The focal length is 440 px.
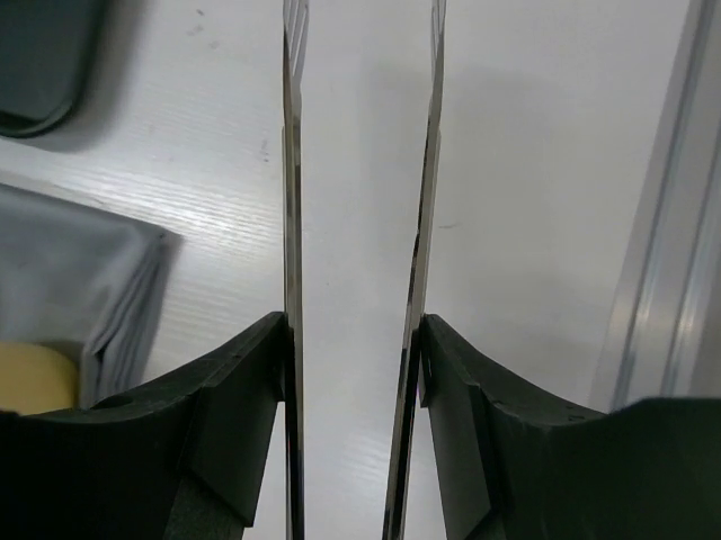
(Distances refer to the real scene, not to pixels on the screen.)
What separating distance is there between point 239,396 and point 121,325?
198 mm

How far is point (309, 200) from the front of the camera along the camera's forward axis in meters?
0.270

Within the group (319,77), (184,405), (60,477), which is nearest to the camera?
(60,477)

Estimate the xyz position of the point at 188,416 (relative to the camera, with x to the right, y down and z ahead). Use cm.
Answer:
(-3.0, 2.5, 7.3)

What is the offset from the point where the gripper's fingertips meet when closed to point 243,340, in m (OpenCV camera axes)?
(-0.027, 0.000, -0.033)

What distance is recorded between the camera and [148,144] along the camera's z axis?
270 mm

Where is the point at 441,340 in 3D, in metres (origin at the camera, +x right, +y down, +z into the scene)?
(0.019, 0.020, 0.118)

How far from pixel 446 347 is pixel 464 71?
215 millimetres

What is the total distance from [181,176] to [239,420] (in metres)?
0.212

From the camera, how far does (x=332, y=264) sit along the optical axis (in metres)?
0.270

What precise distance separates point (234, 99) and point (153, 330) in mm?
150

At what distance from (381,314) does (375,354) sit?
25mm

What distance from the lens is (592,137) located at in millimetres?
270

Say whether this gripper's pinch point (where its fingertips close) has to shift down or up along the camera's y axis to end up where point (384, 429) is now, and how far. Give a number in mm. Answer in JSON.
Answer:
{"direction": "down", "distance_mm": 81}

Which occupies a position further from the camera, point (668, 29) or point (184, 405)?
point (668, 29)

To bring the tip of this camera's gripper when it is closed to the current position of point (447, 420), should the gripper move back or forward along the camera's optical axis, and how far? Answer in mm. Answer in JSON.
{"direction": "back", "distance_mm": 47}

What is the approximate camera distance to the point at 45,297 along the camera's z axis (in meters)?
0.264

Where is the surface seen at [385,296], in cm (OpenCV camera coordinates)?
(0.9, 1.8, 27.1)

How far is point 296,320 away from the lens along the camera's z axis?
26.5cm

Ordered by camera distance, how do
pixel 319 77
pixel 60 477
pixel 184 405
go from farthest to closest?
1. pixel 319 77
2. pixel 184 405
3. pixel 60 477

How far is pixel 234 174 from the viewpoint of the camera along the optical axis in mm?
270

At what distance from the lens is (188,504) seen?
2.89 inches

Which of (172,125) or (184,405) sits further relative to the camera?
(172,125)

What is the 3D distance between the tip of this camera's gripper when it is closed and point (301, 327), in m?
0.128

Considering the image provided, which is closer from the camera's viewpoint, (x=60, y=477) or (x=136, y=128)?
(x=60, y=477)

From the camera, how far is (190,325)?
10.65 inches

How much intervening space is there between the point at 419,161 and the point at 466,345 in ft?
0.587
